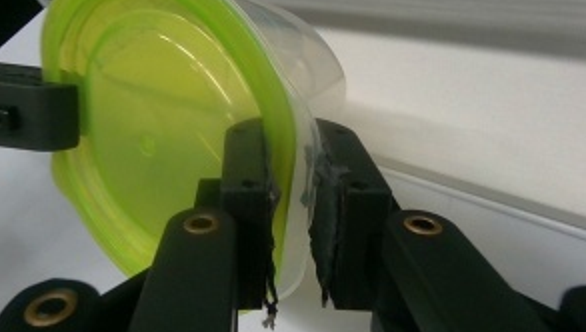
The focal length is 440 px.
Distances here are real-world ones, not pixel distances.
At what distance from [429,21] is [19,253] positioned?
11.16 inches

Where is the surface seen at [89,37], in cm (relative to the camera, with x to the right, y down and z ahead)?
(-6.6, -4.2, 13.1)

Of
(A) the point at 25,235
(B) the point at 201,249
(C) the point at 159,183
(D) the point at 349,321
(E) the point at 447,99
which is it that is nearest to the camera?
(B) the point at 201,249

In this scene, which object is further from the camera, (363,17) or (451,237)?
(363,17)

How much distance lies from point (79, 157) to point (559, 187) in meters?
0.184

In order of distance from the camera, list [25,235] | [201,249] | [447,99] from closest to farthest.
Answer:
[201,249] < [447,99] < [25,235]

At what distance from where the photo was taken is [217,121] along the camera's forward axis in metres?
0.114

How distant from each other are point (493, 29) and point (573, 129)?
71 millimetres

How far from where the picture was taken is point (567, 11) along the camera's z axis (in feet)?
0.748

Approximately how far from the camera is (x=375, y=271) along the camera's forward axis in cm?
8.1

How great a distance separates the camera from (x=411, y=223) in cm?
7.6

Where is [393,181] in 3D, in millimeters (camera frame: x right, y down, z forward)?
(47, 7, 218)

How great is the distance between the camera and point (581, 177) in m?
0.180

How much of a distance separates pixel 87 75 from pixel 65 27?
0.058 ft

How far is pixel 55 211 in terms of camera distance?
0.886 feet

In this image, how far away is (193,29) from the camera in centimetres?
10.4

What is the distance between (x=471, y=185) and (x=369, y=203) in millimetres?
131

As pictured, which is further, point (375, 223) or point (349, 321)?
point (349, 321)

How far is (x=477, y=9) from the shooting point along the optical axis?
246mm

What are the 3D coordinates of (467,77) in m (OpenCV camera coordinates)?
(0.085, -0.044, 0.222)

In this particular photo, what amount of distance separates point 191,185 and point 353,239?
0.067 meters

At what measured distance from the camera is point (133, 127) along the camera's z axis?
0.134 metres
